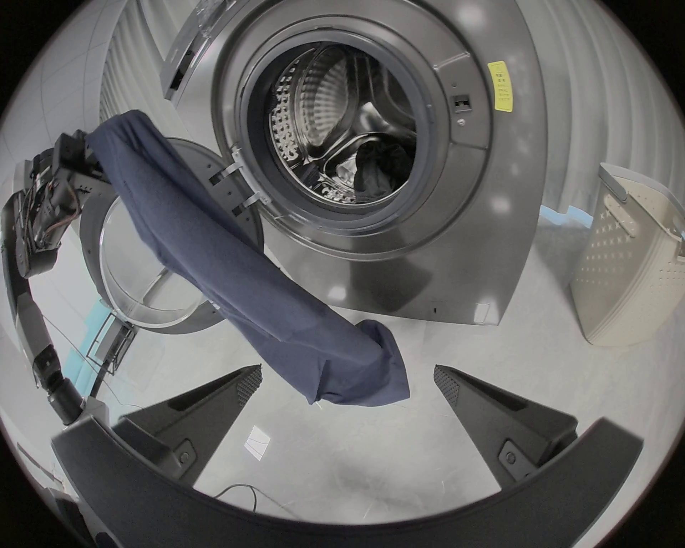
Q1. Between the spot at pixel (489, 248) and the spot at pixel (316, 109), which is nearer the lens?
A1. The spot at pixel (489, 248).

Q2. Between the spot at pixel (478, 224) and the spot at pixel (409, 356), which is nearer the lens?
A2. The spot at pixel (478, 224).

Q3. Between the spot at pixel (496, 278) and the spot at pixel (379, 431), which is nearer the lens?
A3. The spot at pixel (496, 278).

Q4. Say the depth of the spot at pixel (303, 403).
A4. 17.0 in.

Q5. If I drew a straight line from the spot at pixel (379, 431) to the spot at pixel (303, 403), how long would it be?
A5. 8.4 in.

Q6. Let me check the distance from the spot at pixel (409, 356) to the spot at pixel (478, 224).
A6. 13.6 in.

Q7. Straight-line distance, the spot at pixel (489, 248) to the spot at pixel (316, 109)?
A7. 22.5 in.

